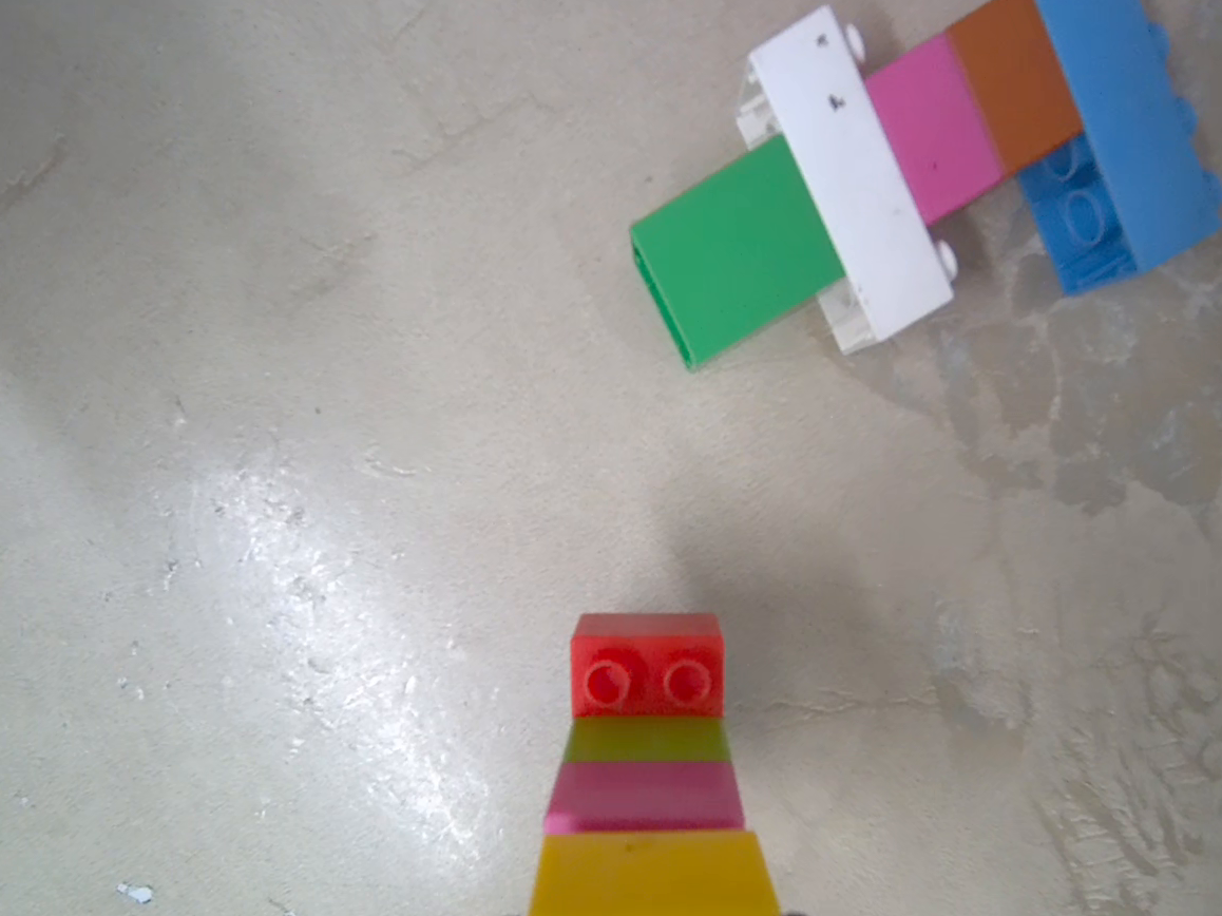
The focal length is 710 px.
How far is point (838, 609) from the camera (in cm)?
20.8
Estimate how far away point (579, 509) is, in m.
0.203
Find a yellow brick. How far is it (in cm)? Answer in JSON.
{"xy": [651, 911], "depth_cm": 8.6}
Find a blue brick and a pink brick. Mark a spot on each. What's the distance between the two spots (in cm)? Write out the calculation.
Blue brick: at (1150, 177), depth ≈ 15.8 cm
Pink brick: at (925, 107), depth ≈ 15.5 cm
Difference in the image plane ≈ 5.3 cm
Depth difference = 15.8 - 15.5 = 0.3 cm
Straight-line distance = √(difference in the image plane² + depth difference²) = √(5.3² + 0.3²) = 5.3 cm
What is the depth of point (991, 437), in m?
0.200
